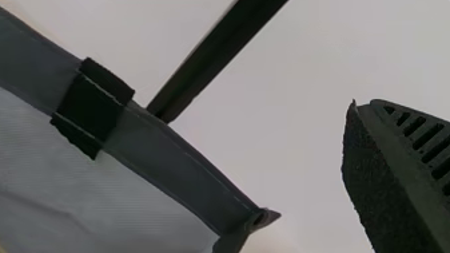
Quick check: width of the black strip @ (90, 110)? (in cm) Format: JSON
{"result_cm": 2.6}
